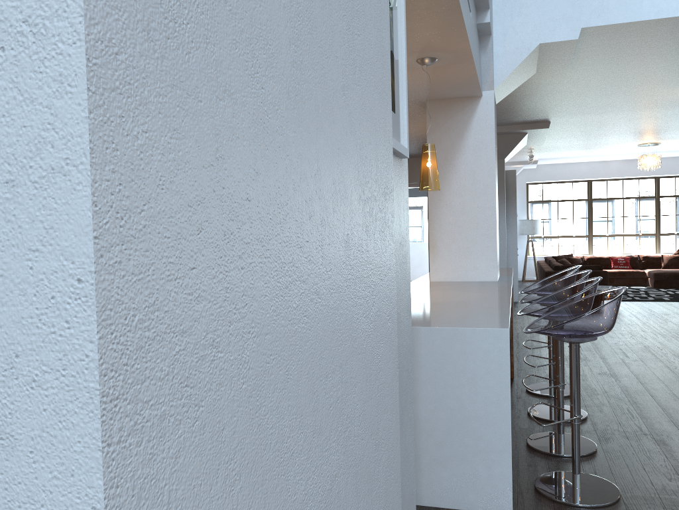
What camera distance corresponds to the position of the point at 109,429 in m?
0.24

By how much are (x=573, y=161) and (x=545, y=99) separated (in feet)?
25.5

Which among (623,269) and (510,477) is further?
(623,269)

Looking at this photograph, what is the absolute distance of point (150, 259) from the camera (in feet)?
0.87

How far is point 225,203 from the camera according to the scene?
336mm

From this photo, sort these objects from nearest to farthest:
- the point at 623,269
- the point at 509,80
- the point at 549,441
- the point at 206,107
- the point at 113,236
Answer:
the point at 113,236 → the point at 206,107 → the point at 549,441 → the point at 509,80 → the point at 623,269

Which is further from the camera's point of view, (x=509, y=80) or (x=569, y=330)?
(x=509, y=80)

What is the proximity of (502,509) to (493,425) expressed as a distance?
1.28 ft

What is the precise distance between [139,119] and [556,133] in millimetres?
10969

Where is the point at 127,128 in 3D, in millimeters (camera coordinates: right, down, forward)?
(-90, -54, 251)

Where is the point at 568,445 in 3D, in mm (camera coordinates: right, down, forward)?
(1366, 1136, 3505)

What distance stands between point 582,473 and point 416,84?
3.08 meters

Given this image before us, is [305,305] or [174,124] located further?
[305,305]

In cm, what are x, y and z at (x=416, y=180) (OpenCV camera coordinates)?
(122, -118, 931)

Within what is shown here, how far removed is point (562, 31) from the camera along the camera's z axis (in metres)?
4.99

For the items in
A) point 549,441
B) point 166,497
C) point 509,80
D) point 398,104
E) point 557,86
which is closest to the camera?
point 166,497

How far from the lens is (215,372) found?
1.05 feet

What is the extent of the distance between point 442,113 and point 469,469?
11.3 feet

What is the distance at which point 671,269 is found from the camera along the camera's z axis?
12.9 metres

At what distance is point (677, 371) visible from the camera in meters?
5.28

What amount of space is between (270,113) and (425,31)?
3.38 metres

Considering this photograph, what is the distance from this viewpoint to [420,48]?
3.81 metres

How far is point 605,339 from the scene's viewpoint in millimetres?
6894
